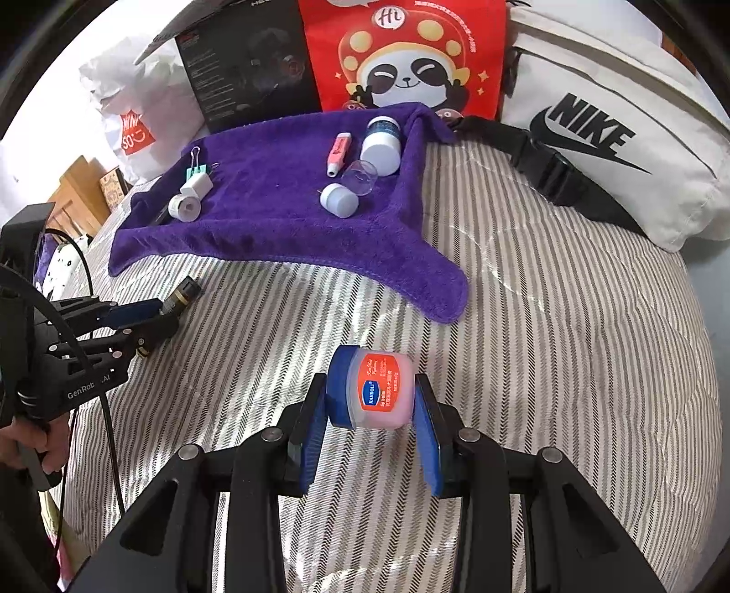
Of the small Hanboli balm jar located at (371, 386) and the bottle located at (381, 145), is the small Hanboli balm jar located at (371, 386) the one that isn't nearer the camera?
No
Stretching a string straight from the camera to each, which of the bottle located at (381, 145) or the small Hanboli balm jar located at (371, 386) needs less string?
The small Hanboli balm jar
